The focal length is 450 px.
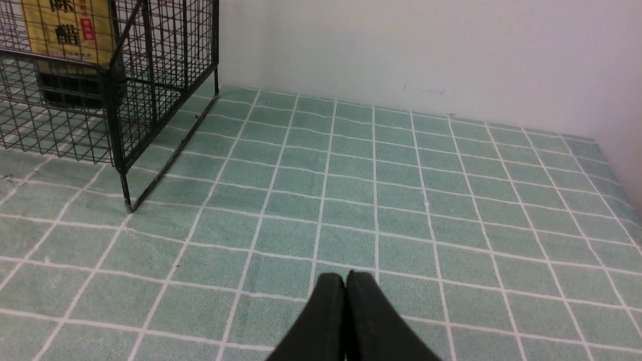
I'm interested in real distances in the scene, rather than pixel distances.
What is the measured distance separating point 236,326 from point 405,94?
0.39 meters

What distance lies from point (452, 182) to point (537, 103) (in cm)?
20.0

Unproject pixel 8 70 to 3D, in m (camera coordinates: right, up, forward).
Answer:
(-0.366, 0.134, 0.517)

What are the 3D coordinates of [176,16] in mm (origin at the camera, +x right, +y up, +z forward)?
(-177, 197, 524)

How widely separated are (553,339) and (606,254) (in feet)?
0.46

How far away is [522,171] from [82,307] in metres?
0.45

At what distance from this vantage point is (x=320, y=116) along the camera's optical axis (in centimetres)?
56.3

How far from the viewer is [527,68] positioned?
0.56m

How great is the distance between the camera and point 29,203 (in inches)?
14.92

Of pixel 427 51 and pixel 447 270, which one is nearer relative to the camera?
pixel 447 270

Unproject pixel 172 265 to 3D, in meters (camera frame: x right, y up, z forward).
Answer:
(-0.121, -0.059, 0.348)

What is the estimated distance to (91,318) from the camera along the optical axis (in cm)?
30.3

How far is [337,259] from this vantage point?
14.80 inches

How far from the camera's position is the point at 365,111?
58.8 cm

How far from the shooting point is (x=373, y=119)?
0.57 metres

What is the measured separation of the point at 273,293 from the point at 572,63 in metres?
0.46

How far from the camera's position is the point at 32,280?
0.32 m

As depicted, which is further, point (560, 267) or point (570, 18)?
point (570, 18)

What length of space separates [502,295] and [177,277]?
25.5 cm

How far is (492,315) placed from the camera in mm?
350

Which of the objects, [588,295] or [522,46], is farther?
[522,46]
